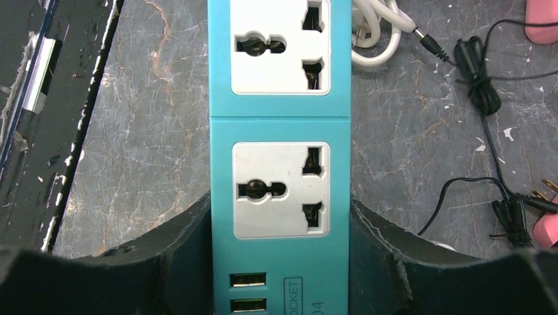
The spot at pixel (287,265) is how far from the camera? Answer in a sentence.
Seen from the camera, the spot at pixel (287,265) lies at a depth of 108 mm.
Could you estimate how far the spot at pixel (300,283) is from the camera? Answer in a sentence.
The z-distance from the camera to the spot at pixel (300,283) is 109 mm.
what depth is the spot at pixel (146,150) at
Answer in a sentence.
Looking through the camera, the spot at pixel (146,150) is about 266 mm away.
